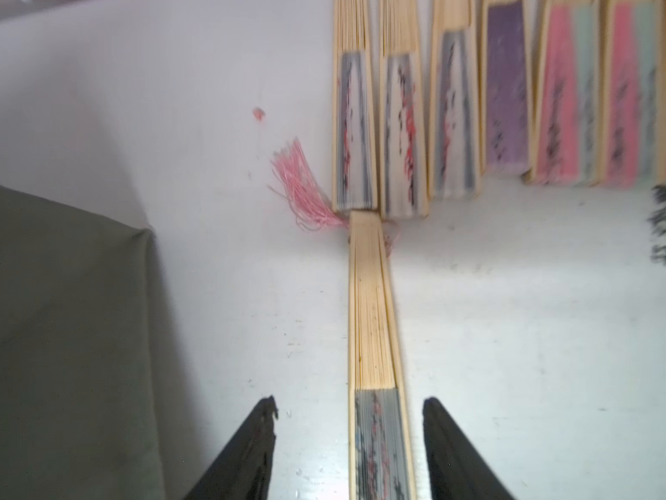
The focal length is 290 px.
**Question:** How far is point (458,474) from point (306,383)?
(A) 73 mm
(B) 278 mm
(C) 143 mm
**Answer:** (C)

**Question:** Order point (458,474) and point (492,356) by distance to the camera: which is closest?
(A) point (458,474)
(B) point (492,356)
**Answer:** (A)

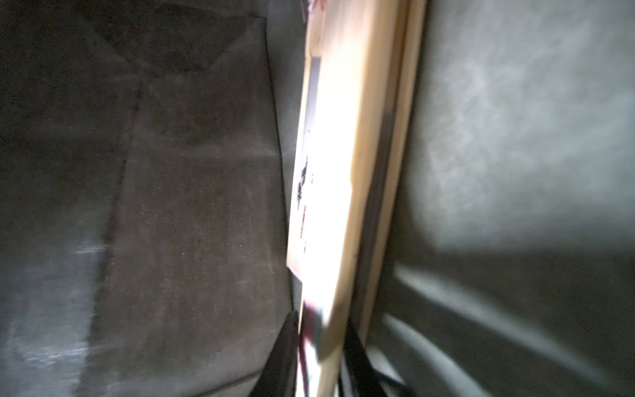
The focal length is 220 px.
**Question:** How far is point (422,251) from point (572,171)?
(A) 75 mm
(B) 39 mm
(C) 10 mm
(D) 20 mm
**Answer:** (B)

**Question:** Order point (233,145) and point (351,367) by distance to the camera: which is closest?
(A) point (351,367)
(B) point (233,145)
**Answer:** (A)

